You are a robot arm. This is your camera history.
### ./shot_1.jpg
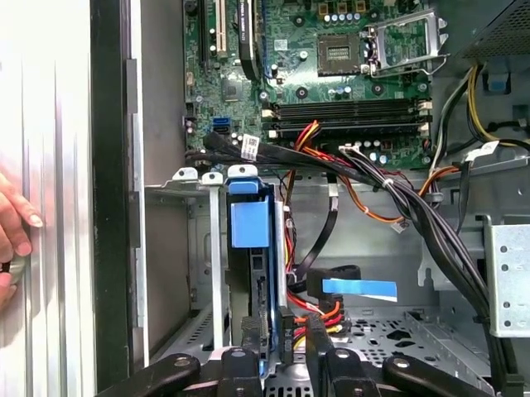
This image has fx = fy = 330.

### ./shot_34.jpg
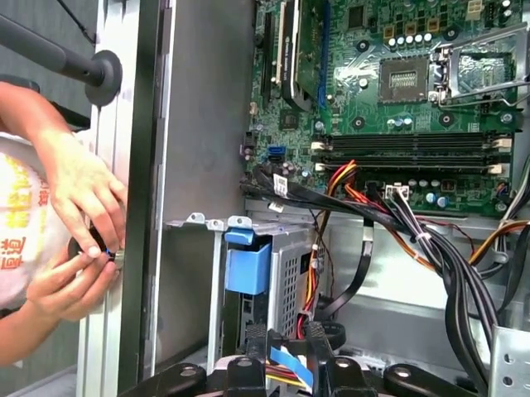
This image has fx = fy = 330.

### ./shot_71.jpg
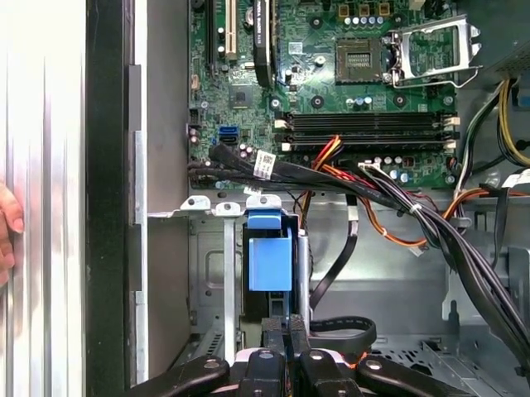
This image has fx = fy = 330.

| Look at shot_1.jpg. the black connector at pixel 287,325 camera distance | 16cm |
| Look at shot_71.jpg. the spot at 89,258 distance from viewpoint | 15cm |
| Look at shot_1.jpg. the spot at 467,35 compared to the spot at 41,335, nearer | the spot at 467,35 |
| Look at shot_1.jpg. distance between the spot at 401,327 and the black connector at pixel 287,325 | 20cm |
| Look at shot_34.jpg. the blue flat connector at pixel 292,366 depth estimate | 14cm |
